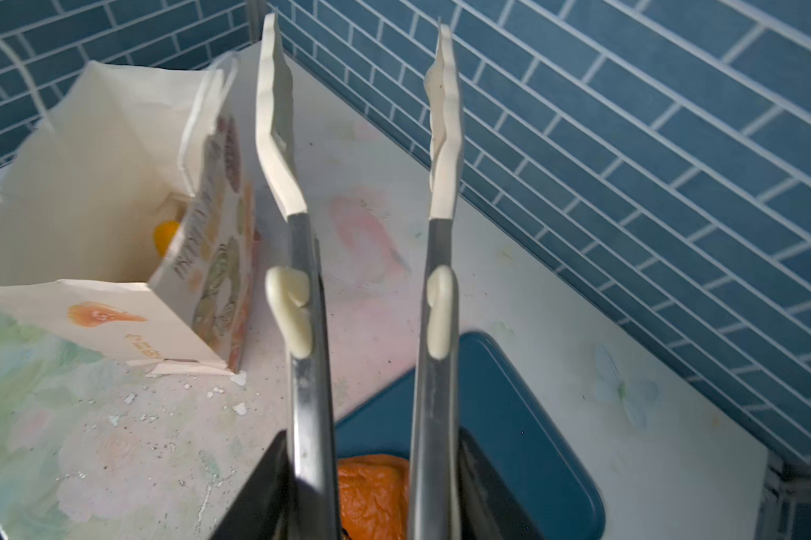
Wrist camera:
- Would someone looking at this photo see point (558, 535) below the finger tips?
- Yes
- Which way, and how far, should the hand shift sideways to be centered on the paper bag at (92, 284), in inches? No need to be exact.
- 7 inches left
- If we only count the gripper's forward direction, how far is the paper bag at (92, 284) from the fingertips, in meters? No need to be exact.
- Around 0.13 meters
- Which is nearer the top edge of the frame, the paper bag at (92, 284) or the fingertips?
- The paper bag at (92, 284)
